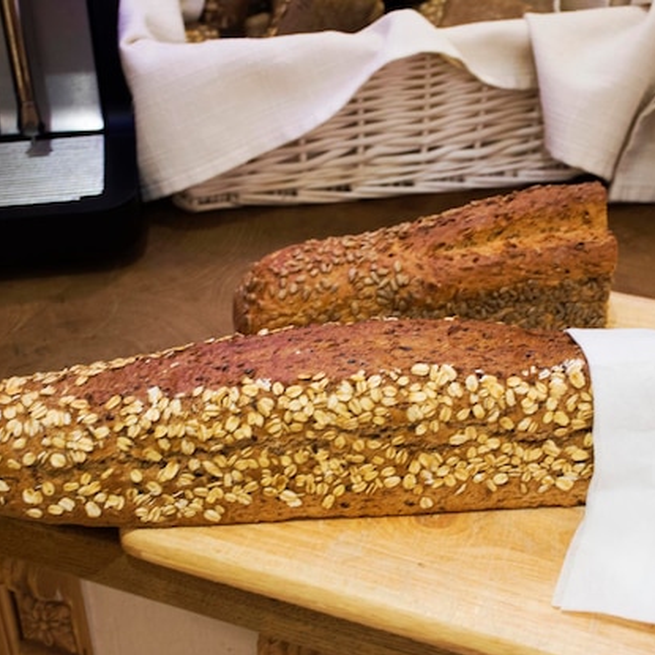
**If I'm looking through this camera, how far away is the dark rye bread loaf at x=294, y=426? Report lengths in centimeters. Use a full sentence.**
The dark rye bread loaf at x=294, y=426 has a depth from the camera of 75.3 centimeters.

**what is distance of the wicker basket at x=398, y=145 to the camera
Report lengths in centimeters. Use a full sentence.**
From where the picture was taken, the wicker basket at x=398, y=145 is about 108.3 centimeters away.

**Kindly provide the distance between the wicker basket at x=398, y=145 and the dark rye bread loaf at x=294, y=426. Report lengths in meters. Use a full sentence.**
The dark rye bread loaf at x=294, y=426 lies at a distance from the wicker basket at x=398, y=145 of about 0.376 meters.

